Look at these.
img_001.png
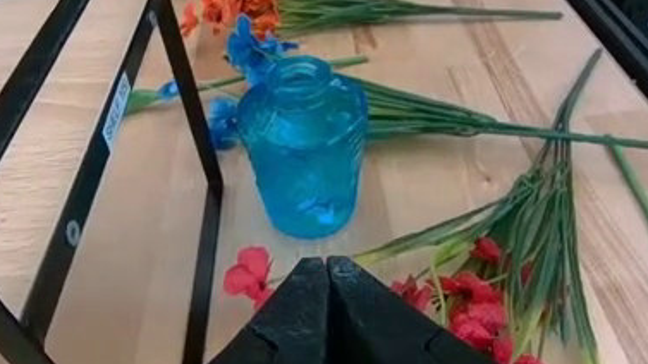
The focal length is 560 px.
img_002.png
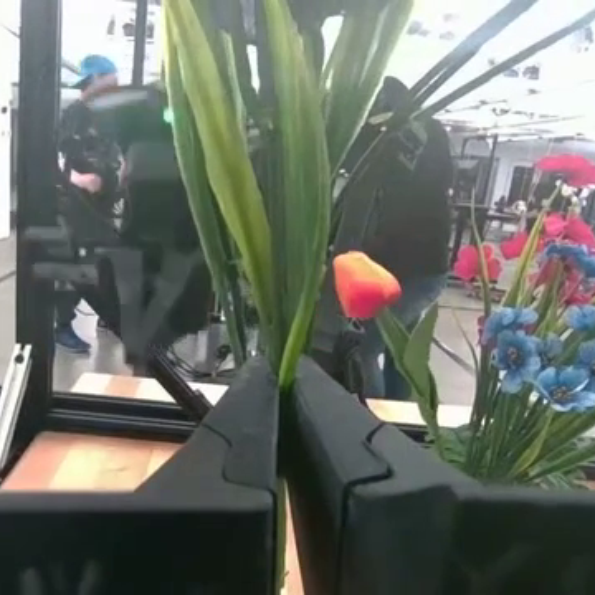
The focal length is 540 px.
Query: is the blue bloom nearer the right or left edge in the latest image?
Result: right
